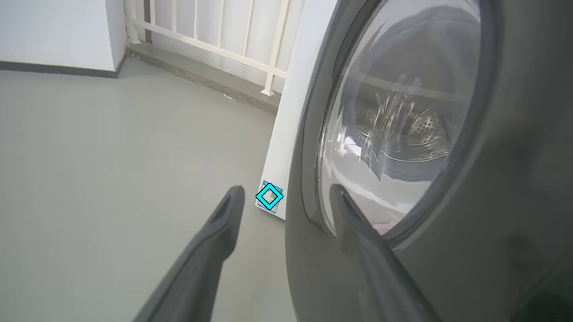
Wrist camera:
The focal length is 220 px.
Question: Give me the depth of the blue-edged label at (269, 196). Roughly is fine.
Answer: About 27 inches.

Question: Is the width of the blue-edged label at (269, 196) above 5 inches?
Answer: No.

